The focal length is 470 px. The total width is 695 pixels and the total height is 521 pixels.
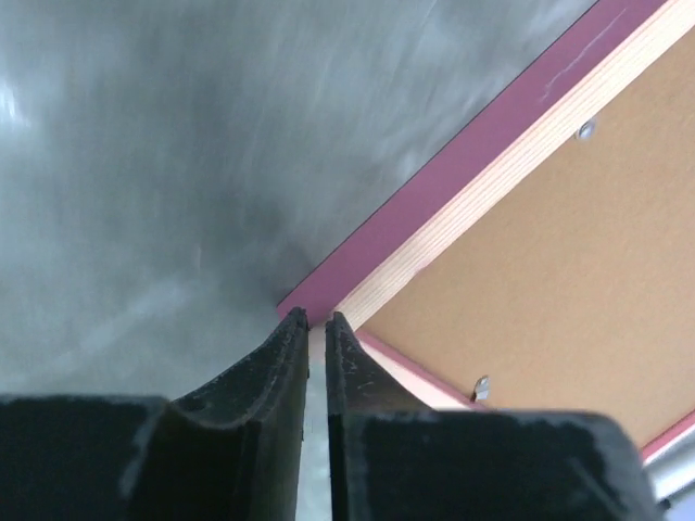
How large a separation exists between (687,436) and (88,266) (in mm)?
640

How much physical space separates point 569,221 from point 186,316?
0.496 ft

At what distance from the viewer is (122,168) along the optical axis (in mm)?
120

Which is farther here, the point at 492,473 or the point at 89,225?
the point at 89,225

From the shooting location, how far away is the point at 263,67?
0.391ft

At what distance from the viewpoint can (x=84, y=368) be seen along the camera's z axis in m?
0.15

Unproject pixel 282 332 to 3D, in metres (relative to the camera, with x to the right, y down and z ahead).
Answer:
(-0.016, 0.018, 0.118)

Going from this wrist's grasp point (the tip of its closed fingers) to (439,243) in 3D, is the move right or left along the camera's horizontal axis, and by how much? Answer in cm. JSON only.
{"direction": "right", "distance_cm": 4.0}

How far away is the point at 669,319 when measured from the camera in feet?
0.93

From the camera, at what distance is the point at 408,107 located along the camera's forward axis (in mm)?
142

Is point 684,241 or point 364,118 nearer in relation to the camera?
point 364,118

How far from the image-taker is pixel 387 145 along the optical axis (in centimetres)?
14.7

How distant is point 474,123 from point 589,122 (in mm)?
43

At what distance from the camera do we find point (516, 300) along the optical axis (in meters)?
0.21

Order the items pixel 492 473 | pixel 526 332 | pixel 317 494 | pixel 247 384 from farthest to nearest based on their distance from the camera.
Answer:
pixel 317 494
pixel 526 332
pixel 247 384
pixel 492 473

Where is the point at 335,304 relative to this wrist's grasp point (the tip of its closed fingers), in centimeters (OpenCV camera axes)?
(0.5, -0.4, 0.8)

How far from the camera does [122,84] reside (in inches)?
4.28

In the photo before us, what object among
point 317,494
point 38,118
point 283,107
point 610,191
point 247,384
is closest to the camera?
point 247,384

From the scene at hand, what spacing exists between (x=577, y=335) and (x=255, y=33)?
0.22 metres

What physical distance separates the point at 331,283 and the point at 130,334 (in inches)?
2.68

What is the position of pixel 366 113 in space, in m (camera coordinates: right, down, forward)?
(0.006, -0.043, 0.138)

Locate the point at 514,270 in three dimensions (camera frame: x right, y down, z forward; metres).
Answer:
(0.069, 0.004, 0.195)

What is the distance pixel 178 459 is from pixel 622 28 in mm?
159

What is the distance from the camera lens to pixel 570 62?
14.2cm

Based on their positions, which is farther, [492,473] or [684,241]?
[684,241]

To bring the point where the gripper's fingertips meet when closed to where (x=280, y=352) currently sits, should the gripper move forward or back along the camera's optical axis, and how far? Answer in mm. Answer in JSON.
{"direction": "back", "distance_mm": 45}

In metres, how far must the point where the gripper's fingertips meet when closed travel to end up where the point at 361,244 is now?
0.03
